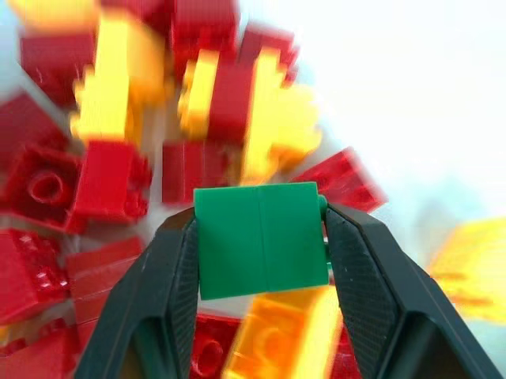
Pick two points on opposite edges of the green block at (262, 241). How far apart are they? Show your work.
Real size ~ 3.1 cm
Edges: (259, 186), (265, 292)
Size in the image = sqrt((265 - 259)**2 + (292 - 186)**2) = 106 px
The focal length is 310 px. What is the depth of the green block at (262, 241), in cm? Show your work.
Depth = focal length * real size / size in the image = 310 * 3.1 / 106 = 9.1 cm
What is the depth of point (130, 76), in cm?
12.1
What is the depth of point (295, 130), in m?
0.126
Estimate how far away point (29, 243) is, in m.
0.110
